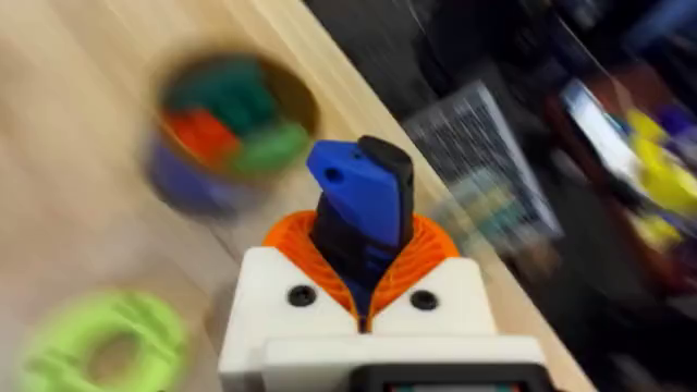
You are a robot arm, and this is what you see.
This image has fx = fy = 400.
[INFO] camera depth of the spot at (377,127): 0.555 metres.
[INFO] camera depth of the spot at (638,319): 2.026 metres.
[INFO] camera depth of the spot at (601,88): 1.690 metres.
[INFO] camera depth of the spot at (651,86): 2.185 metres.
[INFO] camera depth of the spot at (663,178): 1.253 metres.
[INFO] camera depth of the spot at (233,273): 0.349 metres.
